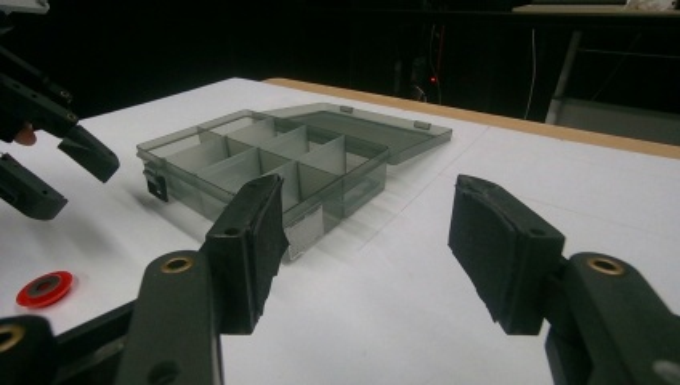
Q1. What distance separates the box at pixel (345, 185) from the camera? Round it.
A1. 25cm

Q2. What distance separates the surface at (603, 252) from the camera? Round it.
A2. 23cm

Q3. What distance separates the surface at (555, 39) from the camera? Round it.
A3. 146cm

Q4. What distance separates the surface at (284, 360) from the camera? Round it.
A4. 18cm

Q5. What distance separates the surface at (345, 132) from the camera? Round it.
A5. 44cm

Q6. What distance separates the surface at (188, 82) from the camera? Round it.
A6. 95cm

